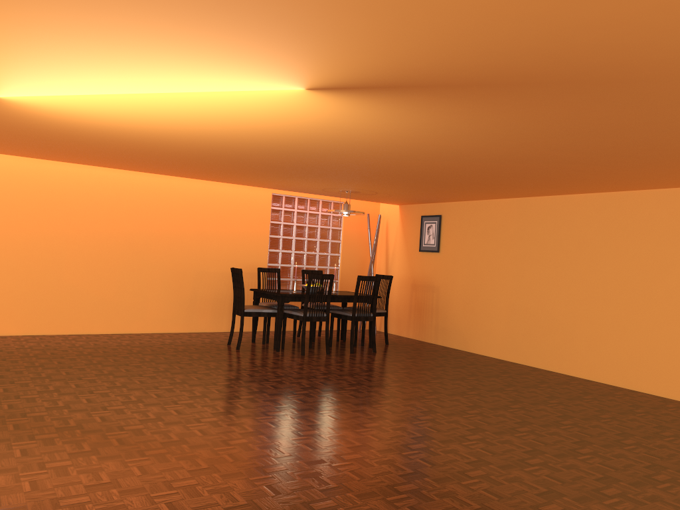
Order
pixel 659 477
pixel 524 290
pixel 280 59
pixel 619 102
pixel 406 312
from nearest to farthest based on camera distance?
pixel 280 59, pixel 619 102, pixel 659 477, pixel 524 290, pixel 406 312

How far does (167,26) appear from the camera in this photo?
1987 millimetres

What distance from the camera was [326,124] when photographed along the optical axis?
3308 mm

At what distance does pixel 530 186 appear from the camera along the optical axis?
529cm

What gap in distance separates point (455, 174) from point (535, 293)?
182 cm

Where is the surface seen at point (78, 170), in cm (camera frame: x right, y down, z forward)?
(-270, -87, 608)

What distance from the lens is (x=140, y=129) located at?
12.4 feet

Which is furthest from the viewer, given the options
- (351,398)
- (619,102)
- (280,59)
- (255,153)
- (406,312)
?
(406,312)

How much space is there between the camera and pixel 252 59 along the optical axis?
2.27 m

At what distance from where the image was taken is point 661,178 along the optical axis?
4.42 m

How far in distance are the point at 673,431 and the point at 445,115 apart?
2.57m

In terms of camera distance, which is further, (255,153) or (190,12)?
(255,153)

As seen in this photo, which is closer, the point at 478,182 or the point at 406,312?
the point at 478,182

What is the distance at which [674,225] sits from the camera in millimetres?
4812

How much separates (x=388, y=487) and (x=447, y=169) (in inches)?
107

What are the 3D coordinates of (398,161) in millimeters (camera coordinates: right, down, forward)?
(436, -696, 4364)

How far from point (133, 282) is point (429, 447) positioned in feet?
14.3

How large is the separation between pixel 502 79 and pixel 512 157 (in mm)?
1686

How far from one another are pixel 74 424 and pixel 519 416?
2706 millimetres

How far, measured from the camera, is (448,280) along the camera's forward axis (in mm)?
6981

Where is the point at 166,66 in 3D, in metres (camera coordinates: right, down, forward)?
(-0.71, -0.78, 2.42)

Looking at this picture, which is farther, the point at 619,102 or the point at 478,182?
the point at 478,182

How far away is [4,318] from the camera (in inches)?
227
